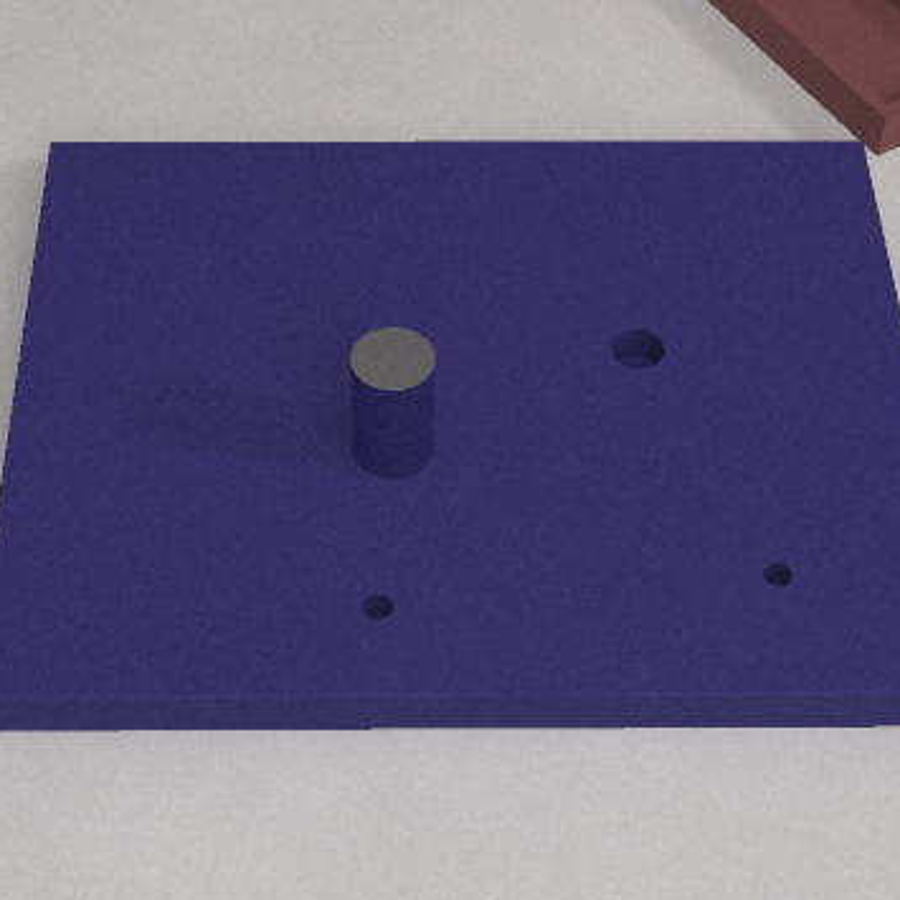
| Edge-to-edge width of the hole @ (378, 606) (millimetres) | 7 millimetres |
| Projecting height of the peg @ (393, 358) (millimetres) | 31 millimetres |
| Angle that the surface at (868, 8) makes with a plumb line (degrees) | 90° |
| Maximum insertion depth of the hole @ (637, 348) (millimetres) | 10 millimetres |
